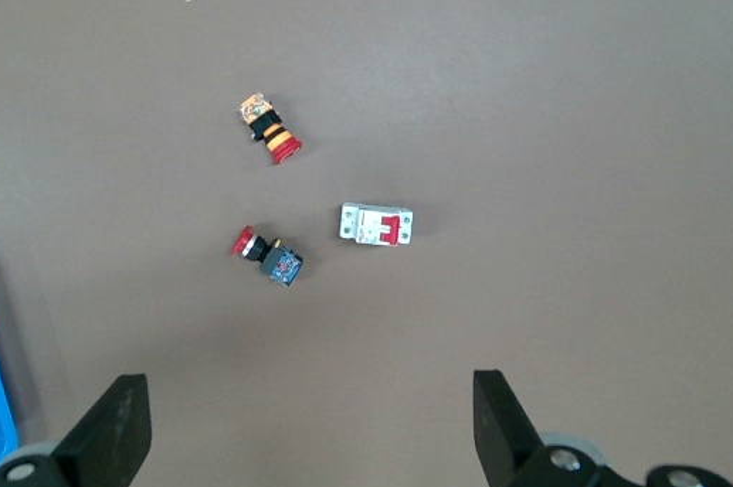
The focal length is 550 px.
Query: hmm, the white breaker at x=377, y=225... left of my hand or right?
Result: right
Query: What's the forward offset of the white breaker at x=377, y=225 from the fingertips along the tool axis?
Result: 41.5 cm
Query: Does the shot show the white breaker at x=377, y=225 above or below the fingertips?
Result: above
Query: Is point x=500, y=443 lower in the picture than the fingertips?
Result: yes
